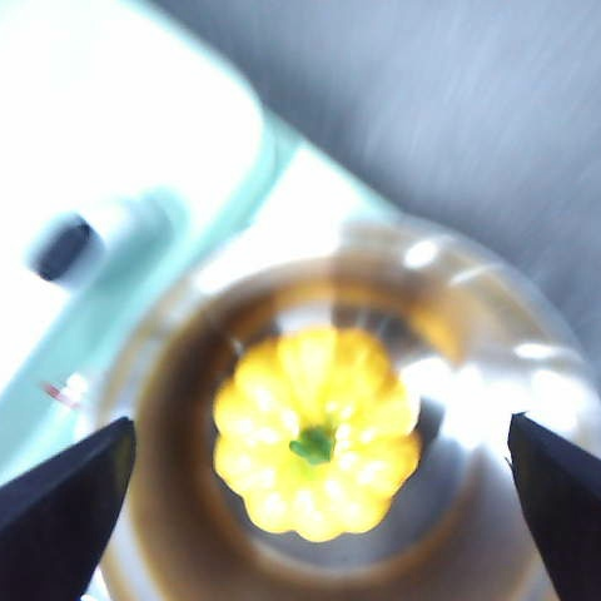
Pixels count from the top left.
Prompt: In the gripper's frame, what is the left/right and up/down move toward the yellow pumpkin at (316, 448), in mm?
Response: 2 millimeters to the left and 49 millimeters down.

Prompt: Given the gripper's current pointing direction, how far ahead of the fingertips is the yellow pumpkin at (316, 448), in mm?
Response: About 63 millimeters.

